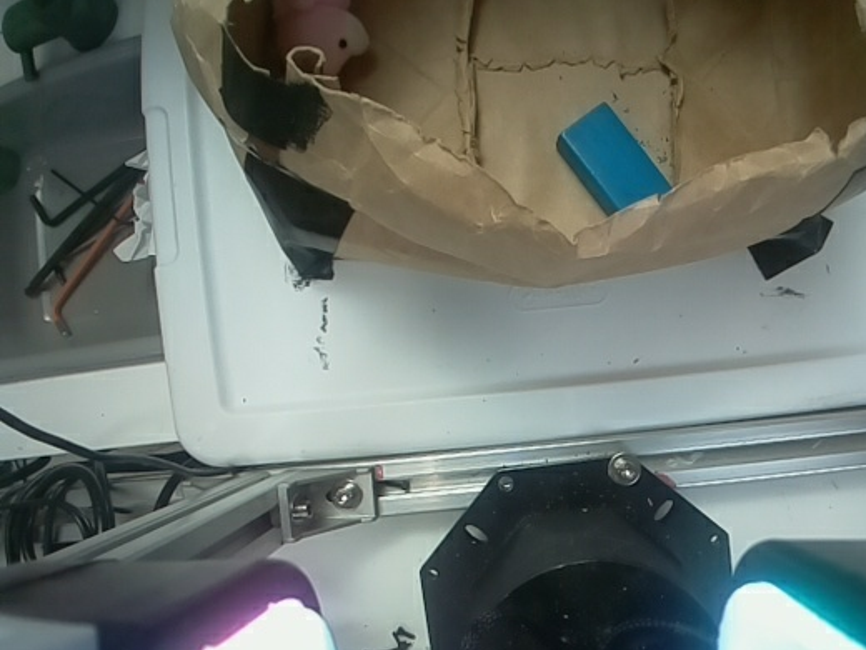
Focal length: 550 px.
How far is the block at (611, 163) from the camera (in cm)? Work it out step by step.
True span ≈ 3.4 cm
Edges: (583, 185), (639, 143)
Apparent span = √((639 − 583)² + (185 − 143)²) = 70 px
Distance from the camera = focal length × true span / apparent span = 550 × 3.4 / 70 = 26.7 cm
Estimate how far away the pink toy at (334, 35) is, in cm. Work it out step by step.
True span ≈ 4.3 cm
Edges: (277, 35), (367, 35)
Apparent span = 367 − 277 = 90 px
Distance from the camera = focal length × true span / apparent span = 550 × 4.3 / 90 = 26.3 cm
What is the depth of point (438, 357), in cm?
28.2
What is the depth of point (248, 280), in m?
0.288
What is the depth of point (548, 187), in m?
0.281
